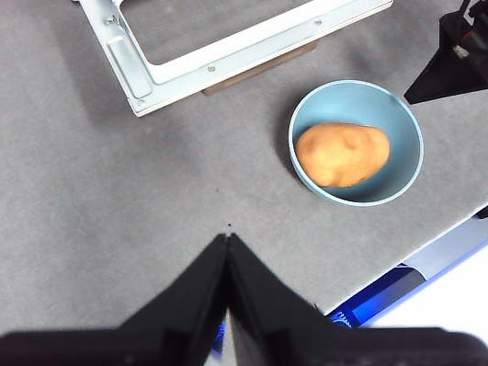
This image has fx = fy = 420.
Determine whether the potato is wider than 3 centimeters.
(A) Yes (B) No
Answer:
A
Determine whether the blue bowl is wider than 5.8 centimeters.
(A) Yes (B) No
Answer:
A
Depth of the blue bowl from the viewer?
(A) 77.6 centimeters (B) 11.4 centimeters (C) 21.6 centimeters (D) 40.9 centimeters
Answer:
D
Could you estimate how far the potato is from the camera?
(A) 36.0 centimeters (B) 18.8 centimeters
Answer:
A
